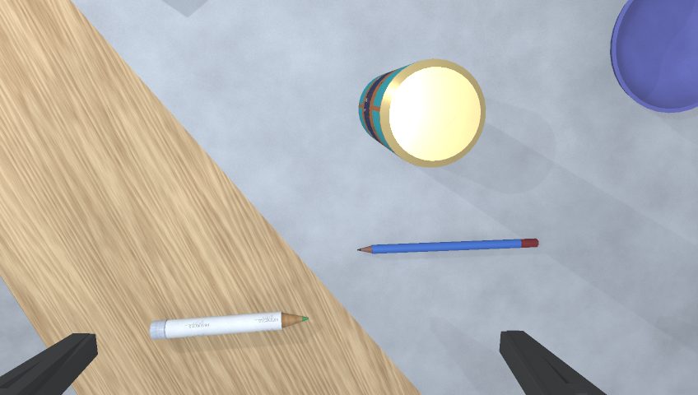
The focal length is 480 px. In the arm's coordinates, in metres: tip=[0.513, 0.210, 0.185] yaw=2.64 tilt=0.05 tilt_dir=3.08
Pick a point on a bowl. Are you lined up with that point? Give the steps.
Bowl: at (658, 53)
Spot straight below the gripper: (311, 183)
Gap right in the picture ≈ 0.264 m
Gap up in the picture ≈ 0.099 m
Picture right, in the arm's axes = (cos(yaw), sin(yaw)) = (cos(2.64), sin(2.64)) = (-0.877, 0.481)
Picture up, in the arm's axes = (-sin(yaw), cos(yaw)) = (-0.481, -0.877)
Move = gap right * picture right + gap up * picture up = 0.264 * (-0.877, 0.481) + 0.099 * (-0.481, -0.877) = (-0.279, 0.040) m
Target = tip + move = (0.513, 0.210) + (-0.279, 0.040) = (0.234, 0.250) m
Distance to move = sqrt((-0.279)^2 + 0.040^2) = 0.282 m
Lined up (within 0.02 m)? 0.282 >= 0.02, so no
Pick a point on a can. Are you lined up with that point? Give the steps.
Can: at (425, 112)
Spot straight below the gripper: (311, 183)
Gap right in the picture ≈ 0.058 m
Gap up in the picture ≈ 0.059 m
Picture right, in the arm's axes = (cos(yaw), sin(yaw)) = (cos(2.64), sin(2.64)) = (-0.877, 0.481)
Picture up, in the arm's axes = (-sin(yaw), cos(yaw)) = (-0.481, -0.877)
Move = gap right * picture right + gap up * picture up = 0.058 * (-0.877, 0.481) + 0.059 * (-0.481, -0.877) = (-0.079, -0.024) m
Target = tip + move = (0.513, 0.210) + (-0.079, -0.024) = (0.434, 0.186) m
Distance to move = sqrt((-0.079)^2 + (-0.024)^2) = 0.083 m
Lined up (within 0.02 m)? 0.083 >= 0.02, so no
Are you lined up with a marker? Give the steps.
Marker: at (222, 324)
Spot straight below the gripper: (311, 183)
Gap right in the picture ≈ -0.070 m
Gap up in the picture ≈ -0.110 m
Picture right, in the arm's axes = (cos(yaw), sin(yaw)) = (cos(2.64), sin(2.64)) = (-0.877, 0.481)
Picture up, in the arm's axes = (-sin(yaw), cos(yaw)) = (-0.481, -0.877)
Move = gap right * picture right + gap up * picture up = -0.070 * (-0.877, 0.481) + (-0.110) * (-0.481, -0.877) = (0.114, 0.063) m
Target = tip + move = (0.513, 0.210) + (0.114, 0.063) = (0.627, 0.273) m
Distance to move = sqrt(0.114^2 + 0.063^2) = 0.130 m
Lined up (within 0.02 m)? 0.130 >= 0.02, so no
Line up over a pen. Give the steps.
Pen: at (450, 246)
Spot straight below the gripper: (311, 183)
Gap right in the picture ≈ 0.111 m
Gap up in the picture ≈ -0.050 m
Picture right, in the arm's axes = (cos(yaw), sin(yaw)) = (cos(2.64), sin(2.64)) = (-0.877, 0.481)
Picture up, in the arm's axes = (-sin(yaw), cos(yaw)) = (-0.481, -0.877)
Move = gap right * picture right + gap up * picture up = 0.111 * (-0.877, 0.481) + (-0.050) * (-0.481, -0.877) = (-0.073, 0.097) m
Target = tip + move = (0.513, 0.210) + (-0.073, 0.097) = (0.440, 0.307) m
Distance to move = sqrt((-0.073)^2 + 0.097^2) = 0.121 m
Lined up already (within 0.02 m)? 0.121 >= 0.02, so no
